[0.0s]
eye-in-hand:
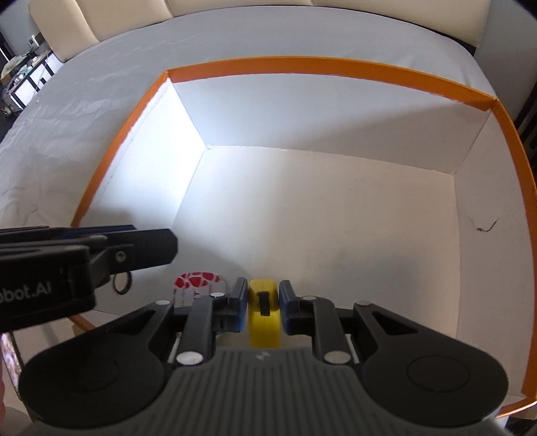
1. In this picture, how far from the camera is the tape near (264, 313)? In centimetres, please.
12.5
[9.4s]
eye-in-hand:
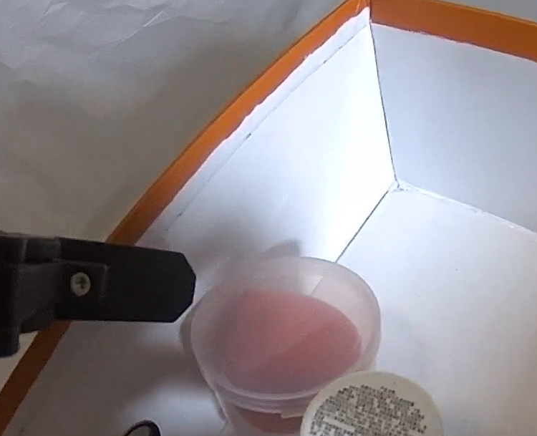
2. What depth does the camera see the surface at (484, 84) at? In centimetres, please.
17.4
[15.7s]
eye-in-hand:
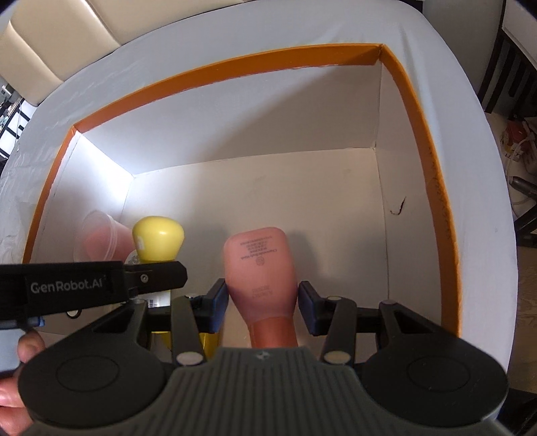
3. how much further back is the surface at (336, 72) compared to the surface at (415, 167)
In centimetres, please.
3.3
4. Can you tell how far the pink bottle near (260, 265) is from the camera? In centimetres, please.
13.2
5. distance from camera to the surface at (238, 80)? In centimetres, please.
15.9
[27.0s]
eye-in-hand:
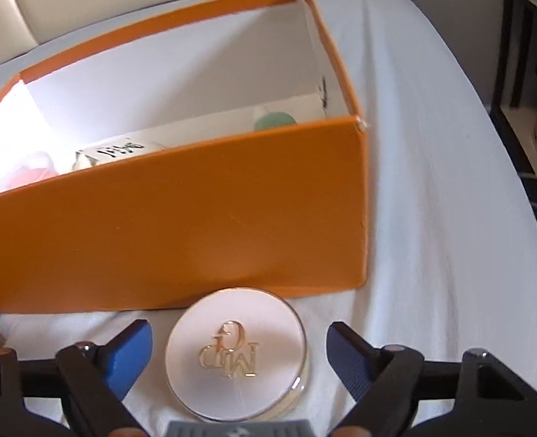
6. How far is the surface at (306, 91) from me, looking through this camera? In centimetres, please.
35.3
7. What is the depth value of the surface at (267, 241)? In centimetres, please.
18.3
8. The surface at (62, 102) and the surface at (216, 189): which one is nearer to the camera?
surface at (216, 189)
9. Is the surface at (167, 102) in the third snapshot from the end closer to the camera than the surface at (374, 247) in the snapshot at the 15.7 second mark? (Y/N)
N
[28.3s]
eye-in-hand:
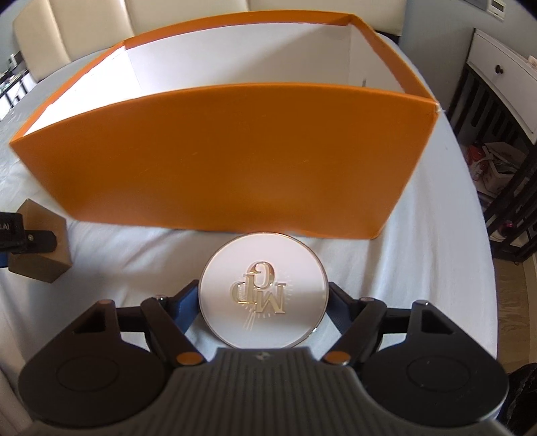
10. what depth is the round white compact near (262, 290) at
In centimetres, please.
11.9
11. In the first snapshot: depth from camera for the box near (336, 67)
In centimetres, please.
14.8
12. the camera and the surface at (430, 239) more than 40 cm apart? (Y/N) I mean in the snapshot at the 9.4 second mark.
N
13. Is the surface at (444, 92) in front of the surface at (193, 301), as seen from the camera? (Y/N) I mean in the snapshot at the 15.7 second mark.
N
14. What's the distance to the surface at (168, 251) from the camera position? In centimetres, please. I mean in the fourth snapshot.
18.9
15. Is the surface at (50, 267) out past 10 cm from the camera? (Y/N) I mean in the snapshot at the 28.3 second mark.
Y
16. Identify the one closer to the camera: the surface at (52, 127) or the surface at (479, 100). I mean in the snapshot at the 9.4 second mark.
surface at (479, 100)
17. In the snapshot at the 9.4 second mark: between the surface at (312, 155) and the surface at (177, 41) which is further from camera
surface at (177, 41)
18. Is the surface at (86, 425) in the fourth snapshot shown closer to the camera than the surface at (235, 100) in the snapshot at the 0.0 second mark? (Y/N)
Y
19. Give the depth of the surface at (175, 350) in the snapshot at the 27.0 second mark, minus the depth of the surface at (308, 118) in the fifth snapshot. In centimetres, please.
6.4
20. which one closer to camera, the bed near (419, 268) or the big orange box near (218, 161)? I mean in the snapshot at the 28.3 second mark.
big orange box
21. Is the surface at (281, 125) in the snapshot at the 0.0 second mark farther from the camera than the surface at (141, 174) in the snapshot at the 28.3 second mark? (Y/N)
Y
